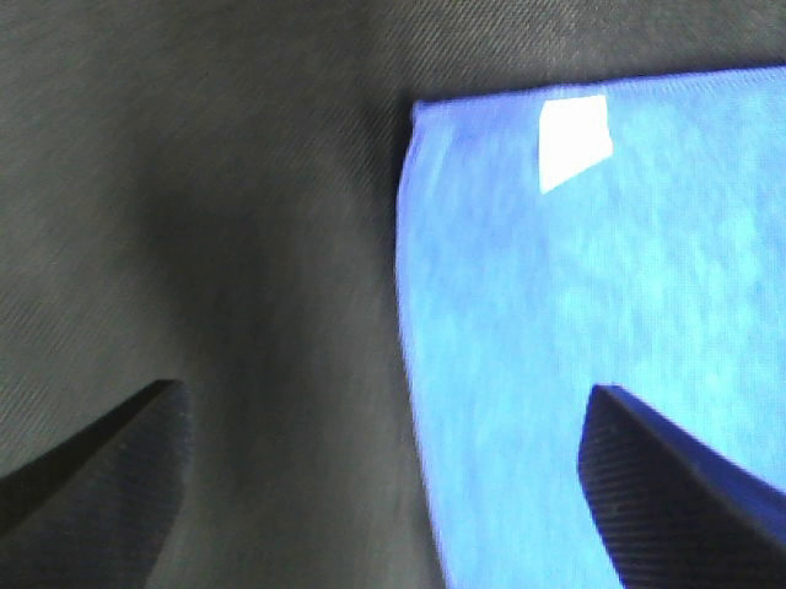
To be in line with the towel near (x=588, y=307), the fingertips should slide 0.079 meters right.
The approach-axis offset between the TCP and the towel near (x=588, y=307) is 0.114 meters.
